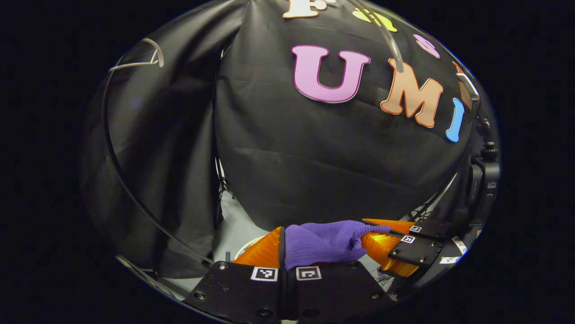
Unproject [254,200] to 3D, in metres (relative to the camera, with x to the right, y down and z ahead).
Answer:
(-0.161, 0.202, 0.666)

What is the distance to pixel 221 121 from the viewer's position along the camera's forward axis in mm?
563

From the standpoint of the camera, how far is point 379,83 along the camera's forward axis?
367mm

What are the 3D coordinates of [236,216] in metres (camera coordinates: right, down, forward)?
(-0.248, 0.288, 0.632)

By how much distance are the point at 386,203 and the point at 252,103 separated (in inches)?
33.60

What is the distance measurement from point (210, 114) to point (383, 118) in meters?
0.721

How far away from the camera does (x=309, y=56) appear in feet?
1.260

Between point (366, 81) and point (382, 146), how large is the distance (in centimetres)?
30.6

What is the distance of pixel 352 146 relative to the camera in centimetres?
52.5

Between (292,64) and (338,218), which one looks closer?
(292,64)

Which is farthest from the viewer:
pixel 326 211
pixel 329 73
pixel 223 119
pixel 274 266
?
pixel 326 211

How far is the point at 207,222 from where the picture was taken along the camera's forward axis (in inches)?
18.44

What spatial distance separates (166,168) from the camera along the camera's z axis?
382 millimetres

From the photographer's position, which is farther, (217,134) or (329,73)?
(217,134)

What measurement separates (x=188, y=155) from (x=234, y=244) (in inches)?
18.39

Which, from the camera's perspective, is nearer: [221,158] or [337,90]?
[337,90]

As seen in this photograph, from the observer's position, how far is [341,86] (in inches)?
16.45

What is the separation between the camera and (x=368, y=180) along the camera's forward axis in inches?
23.21

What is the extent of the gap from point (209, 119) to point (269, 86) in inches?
11.88

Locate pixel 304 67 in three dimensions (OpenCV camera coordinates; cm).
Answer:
(6.3, -40.4, 41.3)

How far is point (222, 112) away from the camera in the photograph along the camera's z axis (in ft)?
1.810

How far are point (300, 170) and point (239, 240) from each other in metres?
0.454

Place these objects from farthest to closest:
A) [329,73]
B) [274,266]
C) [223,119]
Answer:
[223,119], [329,73], [274,266]
